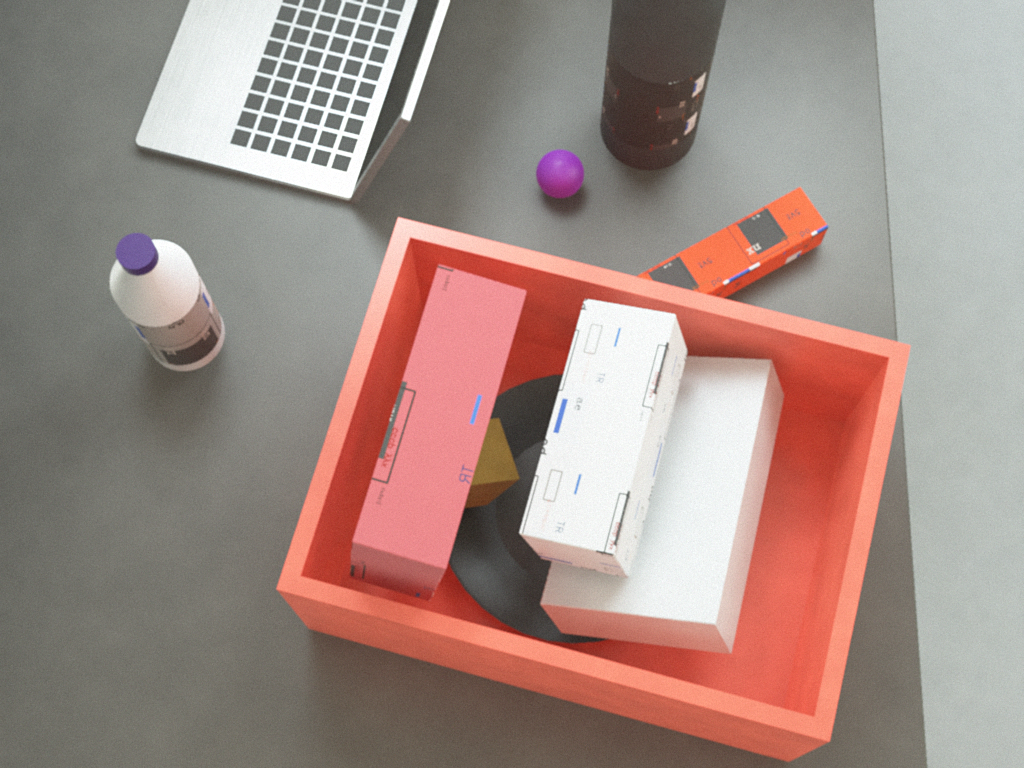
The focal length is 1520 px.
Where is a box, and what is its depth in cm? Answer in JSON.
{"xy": [435, 434], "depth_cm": 102.4}
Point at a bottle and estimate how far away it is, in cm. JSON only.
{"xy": [166, 302], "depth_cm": 118.6}
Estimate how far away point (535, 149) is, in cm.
137.7
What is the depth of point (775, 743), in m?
1.12
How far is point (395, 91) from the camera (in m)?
1.29
